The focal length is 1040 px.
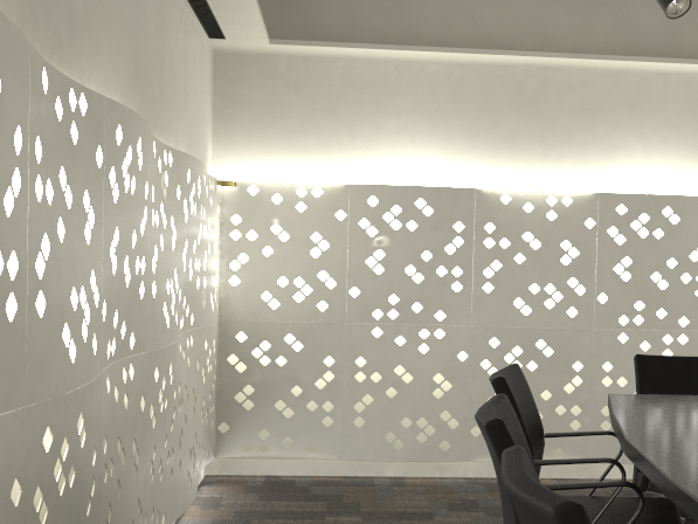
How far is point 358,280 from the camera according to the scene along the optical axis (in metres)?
4.90

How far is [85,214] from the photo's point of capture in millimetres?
2346

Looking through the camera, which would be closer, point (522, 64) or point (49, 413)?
point (49, 413)

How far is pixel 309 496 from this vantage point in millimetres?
4579

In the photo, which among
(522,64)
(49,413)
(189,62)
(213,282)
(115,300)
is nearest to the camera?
(49,413)

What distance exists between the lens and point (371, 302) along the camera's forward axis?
4.91 metres

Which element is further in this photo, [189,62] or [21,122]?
[189,62]

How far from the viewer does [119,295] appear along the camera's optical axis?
2753 millimetres

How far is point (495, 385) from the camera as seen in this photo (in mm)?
2615

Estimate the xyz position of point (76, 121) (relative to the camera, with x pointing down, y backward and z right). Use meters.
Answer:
(-0.30, -2.31, -0.58)

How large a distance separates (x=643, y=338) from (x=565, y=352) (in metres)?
0.40

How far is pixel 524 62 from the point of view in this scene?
16.3ft

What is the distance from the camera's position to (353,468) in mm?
5033

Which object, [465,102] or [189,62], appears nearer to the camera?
[189,62]

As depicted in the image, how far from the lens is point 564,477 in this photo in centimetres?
504

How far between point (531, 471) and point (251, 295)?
344 cm

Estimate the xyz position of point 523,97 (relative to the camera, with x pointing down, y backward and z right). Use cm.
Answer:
(-80, -505, 85)

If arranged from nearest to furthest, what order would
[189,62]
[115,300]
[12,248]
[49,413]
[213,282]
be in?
[12,248], [49,413], [115,300], [189,62], [213,282]

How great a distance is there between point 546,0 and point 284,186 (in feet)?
5.14

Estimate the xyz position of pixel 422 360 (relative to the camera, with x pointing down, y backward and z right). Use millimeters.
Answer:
(470, -4906, 351)

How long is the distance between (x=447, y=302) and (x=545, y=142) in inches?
36.7

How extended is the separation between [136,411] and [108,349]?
23 cm

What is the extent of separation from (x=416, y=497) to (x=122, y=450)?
1.87m
